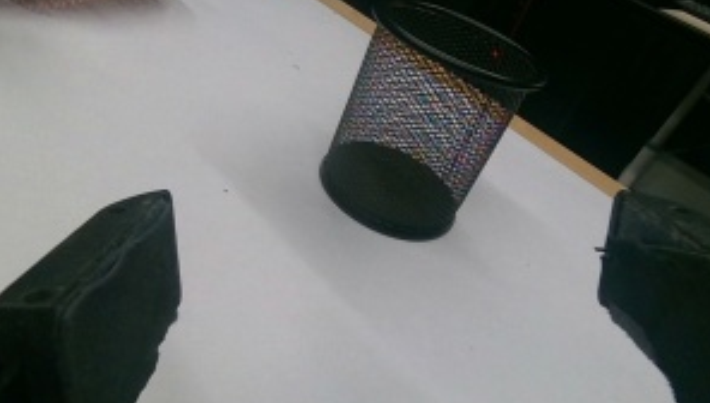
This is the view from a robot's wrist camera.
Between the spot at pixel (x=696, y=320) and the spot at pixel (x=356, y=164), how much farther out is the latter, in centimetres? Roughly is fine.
19 cm more distance.

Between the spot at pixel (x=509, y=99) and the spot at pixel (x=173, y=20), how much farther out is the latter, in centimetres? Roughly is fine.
16 cm more distance.

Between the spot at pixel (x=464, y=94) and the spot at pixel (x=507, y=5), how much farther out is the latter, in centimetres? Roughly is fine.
171 cm more distance.

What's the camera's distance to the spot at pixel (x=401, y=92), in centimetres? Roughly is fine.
I'd say 23 cm.

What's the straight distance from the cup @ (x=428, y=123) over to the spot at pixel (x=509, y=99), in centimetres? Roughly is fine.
Around 4 cm.

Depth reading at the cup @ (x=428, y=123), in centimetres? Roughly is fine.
That's 24 cm.

